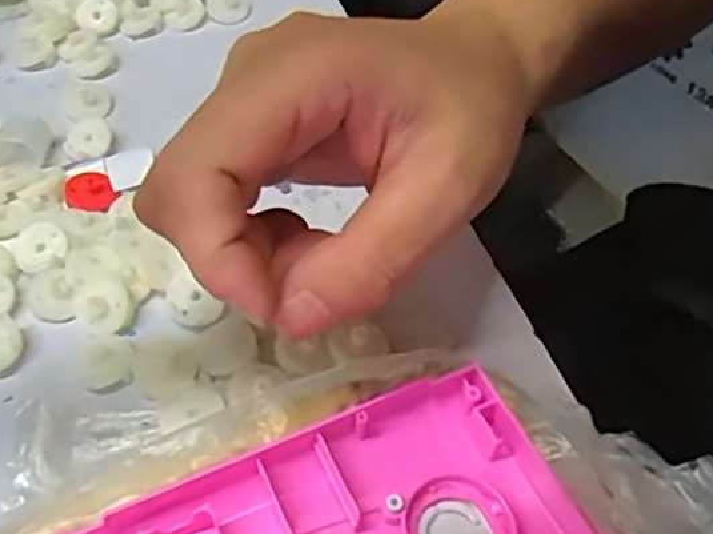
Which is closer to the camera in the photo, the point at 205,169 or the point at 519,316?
the point at 205,169

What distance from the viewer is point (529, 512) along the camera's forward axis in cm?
22.7

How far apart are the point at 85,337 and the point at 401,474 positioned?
0.134m

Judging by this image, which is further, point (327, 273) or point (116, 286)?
point (116, 286)

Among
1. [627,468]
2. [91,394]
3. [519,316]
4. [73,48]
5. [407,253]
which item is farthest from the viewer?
[73,48]

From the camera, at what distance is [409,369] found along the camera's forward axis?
0.817 ft

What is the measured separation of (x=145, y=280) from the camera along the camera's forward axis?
301 millimetres

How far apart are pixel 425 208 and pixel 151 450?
0.108 meters

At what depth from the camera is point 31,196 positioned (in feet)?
1.055

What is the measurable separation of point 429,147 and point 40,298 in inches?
7.09

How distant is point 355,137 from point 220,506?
0.112m

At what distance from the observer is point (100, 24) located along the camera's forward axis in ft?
1.320

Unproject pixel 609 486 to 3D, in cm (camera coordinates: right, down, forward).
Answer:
(7.1, 6.2, 23.0)

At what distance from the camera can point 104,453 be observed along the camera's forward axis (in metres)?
0.258

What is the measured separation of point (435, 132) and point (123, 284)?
0.154 m

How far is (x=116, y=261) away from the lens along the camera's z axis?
0.305m

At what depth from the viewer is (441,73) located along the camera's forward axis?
0.196 metres

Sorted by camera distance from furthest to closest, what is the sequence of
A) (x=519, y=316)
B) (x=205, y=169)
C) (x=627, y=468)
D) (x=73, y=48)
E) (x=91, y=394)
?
(x=73, y=48), (x=519, y=316), (x=91, y=394), (x=627, y=468), (x=205, y=169)

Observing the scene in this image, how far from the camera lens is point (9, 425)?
258 mm

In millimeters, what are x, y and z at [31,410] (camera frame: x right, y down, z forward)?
(-114, 50, 258)

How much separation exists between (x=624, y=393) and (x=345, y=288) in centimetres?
21.3

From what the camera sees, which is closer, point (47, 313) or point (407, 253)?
point (407, 253)

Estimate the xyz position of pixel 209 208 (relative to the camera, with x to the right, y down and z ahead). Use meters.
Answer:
(-0.033, -0.013, 0.169)
